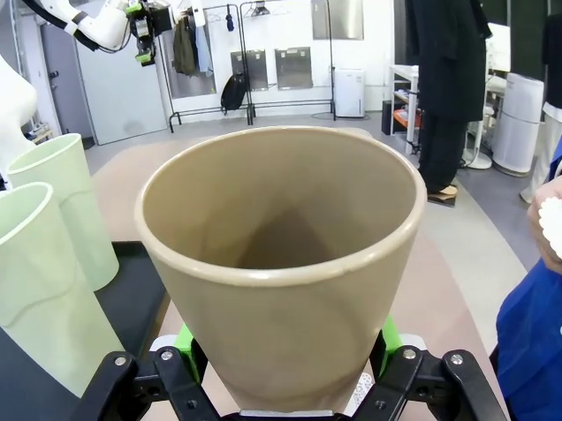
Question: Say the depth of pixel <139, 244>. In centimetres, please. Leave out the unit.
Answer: 35.7

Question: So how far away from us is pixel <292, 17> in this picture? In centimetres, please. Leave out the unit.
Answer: 318.2

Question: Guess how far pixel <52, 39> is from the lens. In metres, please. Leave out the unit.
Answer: 3.396

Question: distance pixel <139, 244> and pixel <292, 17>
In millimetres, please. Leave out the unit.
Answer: 3616

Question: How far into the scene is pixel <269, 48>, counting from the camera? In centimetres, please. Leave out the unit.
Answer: 340.8

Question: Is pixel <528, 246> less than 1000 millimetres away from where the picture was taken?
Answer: no

